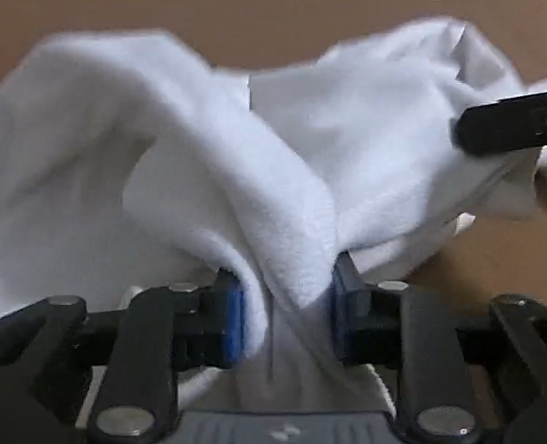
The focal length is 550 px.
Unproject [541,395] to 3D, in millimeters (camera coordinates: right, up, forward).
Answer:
(37, -25, 66)

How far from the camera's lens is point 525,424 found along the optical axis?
0.06 meters

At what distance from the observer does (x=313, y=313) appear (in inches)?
5.16

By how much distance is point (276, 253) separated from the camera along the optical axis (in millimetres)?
131

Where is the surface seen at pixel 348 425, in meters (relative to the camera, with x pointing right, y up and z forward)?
(0.010, -0.027, 0.068)

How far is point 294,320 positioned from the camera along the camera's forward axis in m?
0.13

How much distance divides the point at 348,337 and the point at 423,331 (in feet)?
0.07

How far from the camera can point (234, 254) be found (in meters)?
0.13

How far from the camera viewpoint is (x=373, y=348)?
0.11 m

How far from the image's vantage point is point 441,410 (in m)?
0.07

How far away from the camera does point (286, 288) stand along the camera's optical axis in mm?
131

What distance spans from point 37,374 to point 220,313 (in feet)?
0.14
